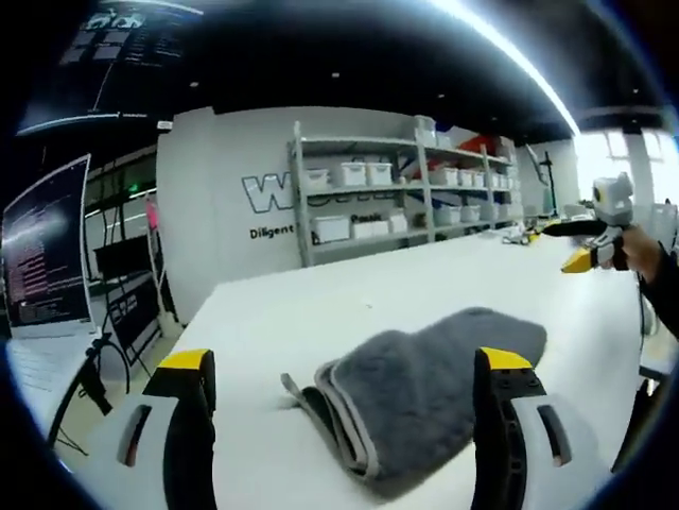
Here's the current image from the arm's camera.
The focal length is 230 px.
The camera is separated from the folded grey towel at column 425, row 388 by 7.9 in.
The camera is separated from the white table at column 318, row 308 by 22.1 in.
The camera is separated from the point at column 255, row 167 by 97.7 in.
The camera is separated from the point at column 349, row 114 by 110.8 in.
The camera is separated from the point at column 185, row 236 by 83.6 in.
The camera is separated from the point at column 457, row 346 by 10.4 in.
